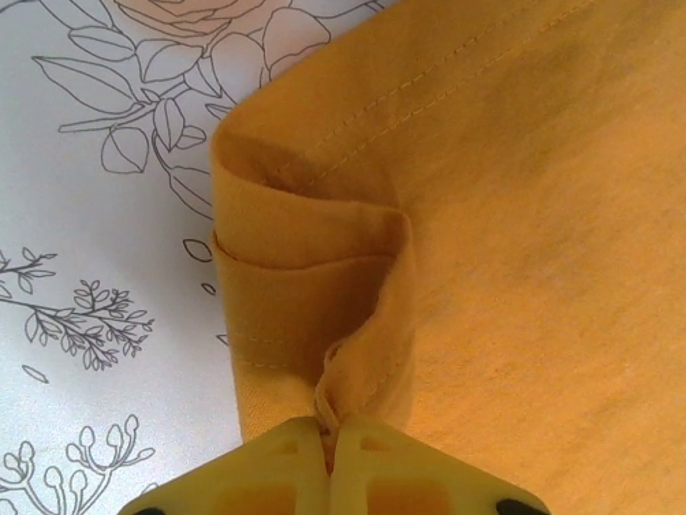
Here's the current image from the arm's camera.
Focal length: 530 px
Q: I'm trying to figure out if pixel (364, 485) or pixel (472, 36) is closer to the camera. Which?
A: Pixel (364, 485).
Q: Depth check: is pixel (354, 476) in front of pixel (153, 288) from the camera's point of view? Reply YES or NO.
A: YES.
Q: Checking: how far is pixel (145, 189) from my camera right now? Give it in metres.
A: Roughly 0.102 metres.
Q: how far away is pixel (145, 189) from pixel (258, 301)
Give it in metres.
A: Roughly 0.031 metres.
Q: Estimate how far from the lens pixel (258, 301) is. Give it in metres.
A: Roughly 0.108 metres.
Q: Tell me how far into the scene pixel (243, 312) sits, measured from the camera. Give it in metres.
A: Roughly 0.109 metres.
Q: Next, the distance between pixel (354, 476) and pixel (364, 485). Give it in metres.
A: Roughly 0.002 metres.
